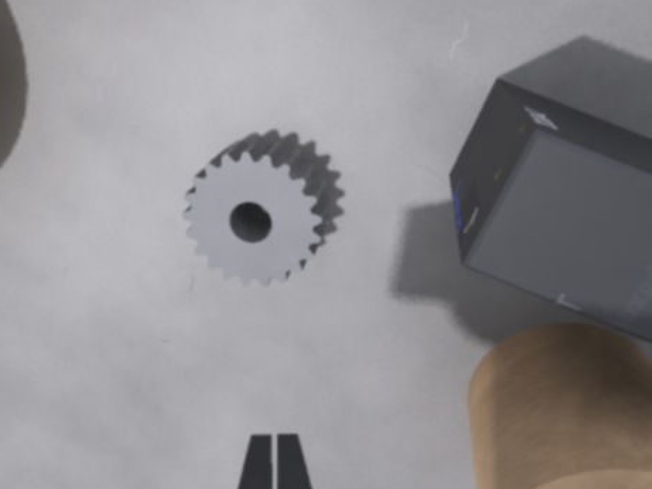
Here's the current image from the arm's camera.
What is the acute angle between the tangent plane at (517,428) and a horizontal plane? About 90°
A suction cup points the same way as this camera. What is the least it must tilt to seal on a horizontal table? About 24°
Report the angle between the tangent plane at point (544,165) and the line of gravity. About 90°
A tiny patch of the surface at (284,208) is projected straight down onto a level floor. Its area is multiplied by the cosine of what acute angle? About 0°
